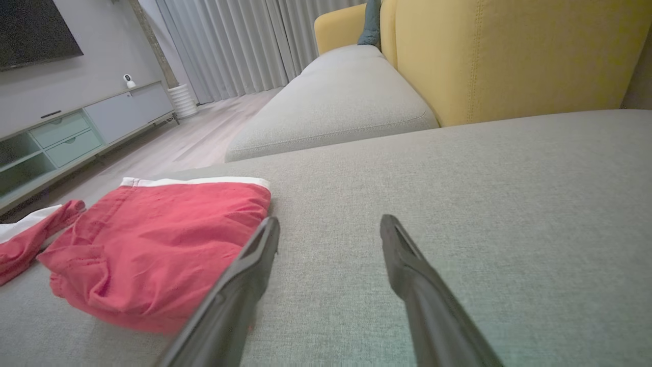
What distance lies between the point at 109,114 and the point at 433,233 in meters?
2.851

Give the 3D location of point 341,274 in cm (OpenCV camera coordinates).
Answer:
(1.1, 5.3, 18.7)

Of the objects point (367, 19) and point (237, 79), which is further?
point (237, 79)

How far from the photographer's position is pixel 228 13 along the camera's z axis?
314.8cm

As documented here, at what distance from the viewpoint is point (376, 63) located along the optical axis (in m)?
1.153

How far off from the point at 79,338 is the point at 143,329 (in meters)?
0.096

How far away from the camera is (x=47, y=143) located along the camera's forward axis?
164.4 centimetres

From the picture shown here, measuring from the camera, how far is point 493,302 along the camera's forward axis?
0.150 meters

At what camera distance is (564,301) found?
5.56 inches

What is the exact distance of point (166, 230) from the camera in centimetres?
19.3

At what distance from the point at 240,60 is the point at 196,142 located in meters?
2.041

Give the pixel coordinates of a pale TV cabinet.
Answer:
[76, 133]

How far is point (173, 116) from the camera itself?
2936 mm

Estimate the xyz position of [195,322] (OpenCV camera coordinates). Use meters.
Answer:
(-0.033, 0.030, 0.062)

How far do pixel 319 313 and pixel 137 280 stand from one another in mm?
119

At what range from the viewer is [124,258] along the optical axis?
0.172 metres

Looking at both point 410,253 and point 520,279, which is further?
point 520,279

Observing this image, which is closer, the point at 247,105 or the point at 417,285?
the point at 417,285
